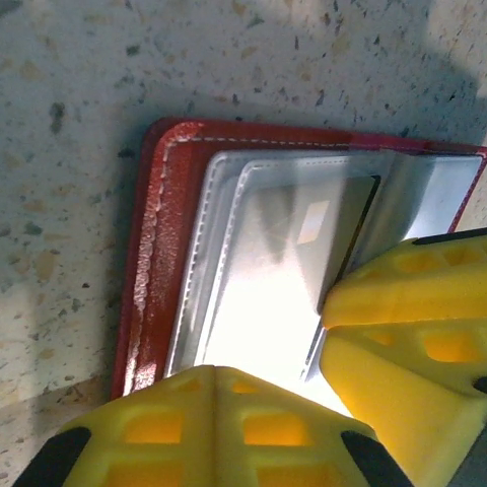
Question: fingers to the red card holder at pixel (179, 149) how far
Give it in inches. Number only.
Answer: 2.3

